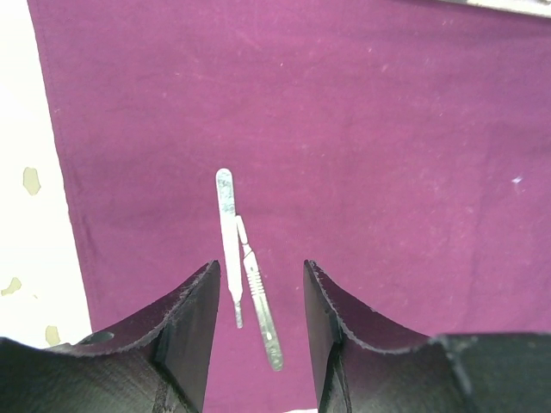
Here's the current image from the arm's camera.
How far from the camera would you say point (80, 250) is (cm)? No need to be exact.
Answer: Maybe 24 centimeters.
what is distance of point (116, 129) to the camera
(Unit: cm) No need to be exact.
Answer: Roughly 22 centimeters.
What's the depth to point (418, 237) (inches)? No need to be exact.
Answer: Maybe 10 inches.
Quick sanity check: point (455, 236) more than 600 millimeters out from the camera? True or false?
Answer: False.
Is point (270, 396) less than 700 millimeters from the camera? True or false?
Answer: True.
